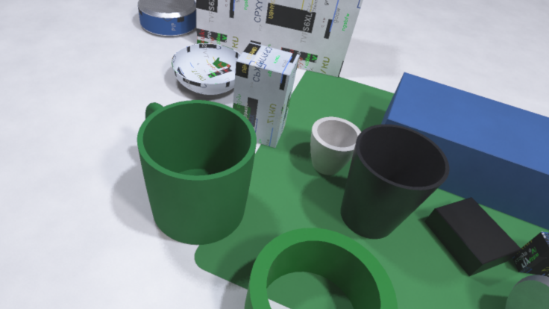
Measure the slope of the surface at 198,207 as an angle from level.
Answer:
89 degrees
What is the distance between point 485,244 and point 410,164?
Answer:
9.0 centimetres
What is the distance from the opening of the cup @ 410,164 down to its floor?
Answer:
7.9 centimetres
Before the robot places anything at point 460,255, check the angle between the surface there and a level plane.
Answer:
90 degrees
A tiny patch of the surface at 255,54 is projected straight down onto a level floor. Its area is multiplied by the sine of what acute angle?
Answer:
90 degrees
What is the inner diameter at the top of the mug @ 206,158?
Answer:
8.0 centimetres
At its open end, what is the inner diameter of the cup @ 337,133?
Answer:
4.0 centimetres
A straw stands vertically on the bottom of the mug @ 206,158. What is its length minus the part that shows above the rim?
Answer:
7.7 centimetres
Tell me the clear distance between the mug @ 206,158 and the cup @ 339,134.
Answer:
7.5 centimetres
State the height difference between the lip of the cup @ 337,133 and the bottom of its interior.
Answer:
3.6 centimetres
